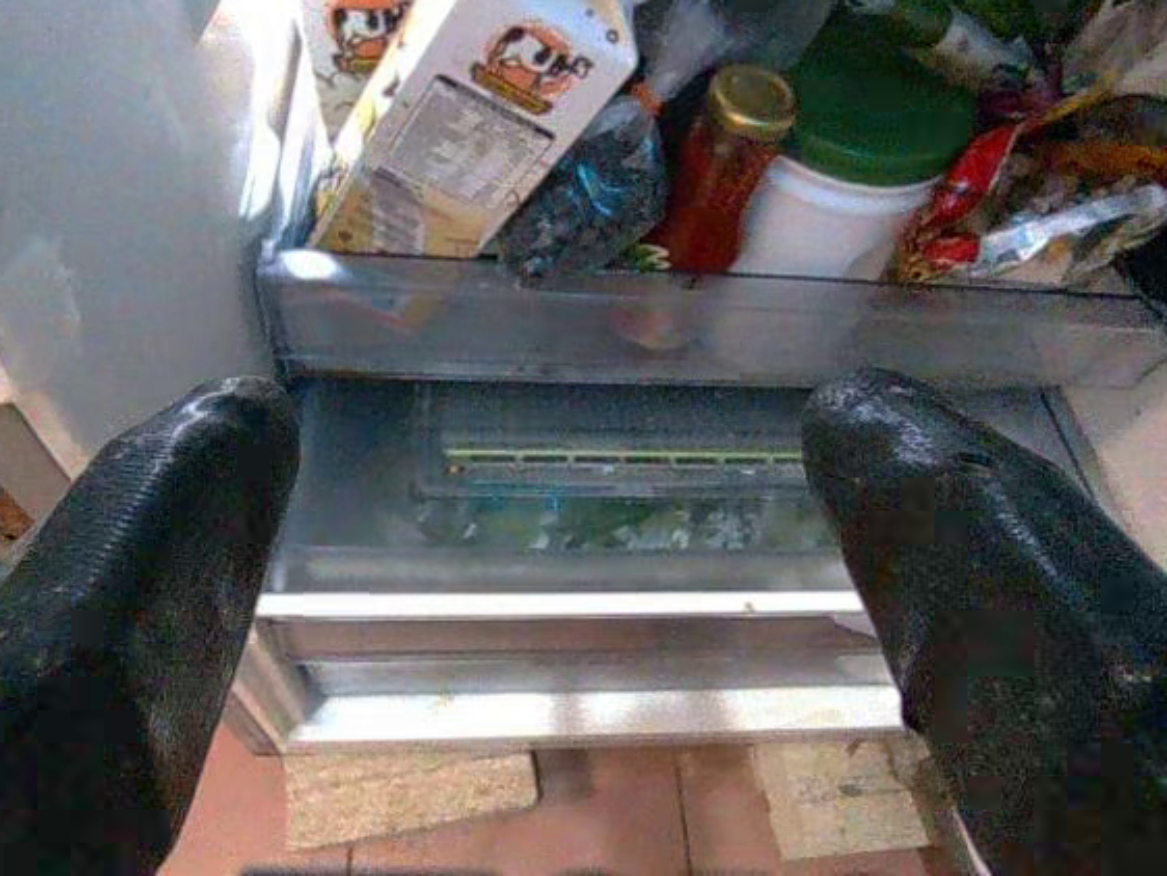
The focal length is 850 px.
width across the red sauce bottle - 36 millimeters
depth to the red sauce bottle - 350 millimeters
the green lid → the red sauce bottle length - 61 millimeters
direct distance the milk carton–the crisper drawer - 250 millimeters
the red sauce bottle end-to-end length - 95 millimeters
